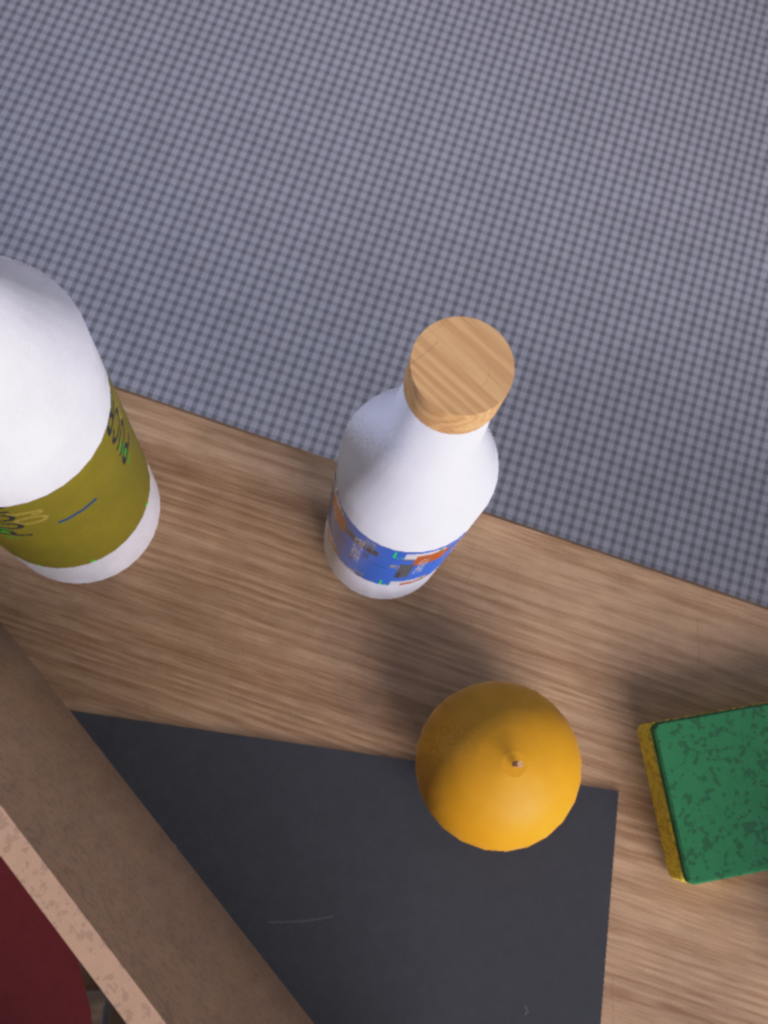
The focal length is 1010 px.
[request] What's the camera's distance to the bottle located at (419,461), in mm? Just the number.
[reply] 326
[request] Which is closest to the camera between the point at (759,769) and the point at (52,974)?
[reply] point at (52,974)
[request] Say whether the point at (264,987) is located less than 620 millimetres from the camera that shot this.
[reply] yep
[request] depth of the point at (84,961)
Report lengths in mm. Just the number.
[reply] 247
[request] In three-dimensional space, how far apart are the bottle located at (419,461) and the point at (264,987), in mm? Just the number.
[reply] 229
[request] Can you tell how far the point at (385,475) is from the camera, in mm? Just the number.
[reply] 344
